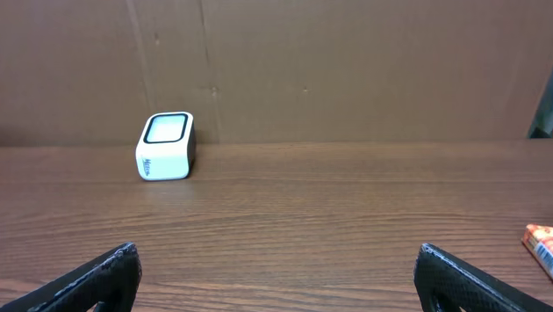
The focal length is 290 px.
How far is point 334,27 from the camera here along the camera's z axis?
0.55 meters

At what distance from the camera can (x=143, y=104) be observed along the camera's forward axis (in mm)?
637

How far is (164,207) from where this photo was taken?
437 mm

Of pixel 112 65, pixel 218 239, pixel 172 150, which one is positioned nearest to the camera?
pixel 218 239

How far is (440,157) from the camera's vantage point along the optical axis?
54.9cm

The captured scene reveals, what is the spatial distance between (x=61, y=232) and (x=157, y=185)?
0.15 meters

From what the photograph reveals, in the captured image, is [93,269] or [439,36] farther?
[439,36]

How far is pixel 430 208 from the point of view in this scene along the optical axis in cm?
40.8

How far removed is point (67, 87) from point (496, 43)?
0.90 metres

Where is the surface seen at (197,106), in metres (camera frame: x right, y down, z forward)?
(-0.177, -0.110, 0.632)

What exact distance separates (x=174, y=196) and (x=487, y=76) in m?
0.64

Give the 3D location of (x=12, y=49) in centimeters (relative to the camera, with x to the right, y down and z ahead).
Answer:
(-56.6, -22.8, 60.4)

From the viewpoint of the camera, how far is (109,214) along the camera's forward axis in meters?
0.43

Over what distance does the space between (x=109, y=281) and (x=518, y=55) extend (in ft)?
2.41

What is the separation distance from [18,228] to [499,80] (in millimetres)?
876

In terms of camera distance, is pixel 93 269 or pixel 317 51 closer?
pixel 93 269

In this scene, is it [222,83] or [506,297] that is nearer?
[506,297]

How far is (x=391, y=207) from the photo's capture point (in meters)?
0.41

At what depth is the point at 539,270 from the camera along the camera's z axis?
0.30 m

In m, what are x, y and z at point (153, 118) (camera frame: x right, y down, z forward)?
(-0.243, -0.075, 0.560)

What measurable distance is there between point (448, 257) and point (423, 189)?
418mm

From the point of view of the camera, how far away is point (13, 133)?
0.69m

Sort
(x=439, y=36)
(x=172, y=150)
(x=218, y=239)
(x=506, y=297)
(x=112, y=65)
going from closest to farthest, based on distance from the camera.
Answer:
1. (x=506, y=297)
2. (x=218, y=239)
3. (x=172, y=150)
4. (x=439, y=36)
5. (x=112, y=65)
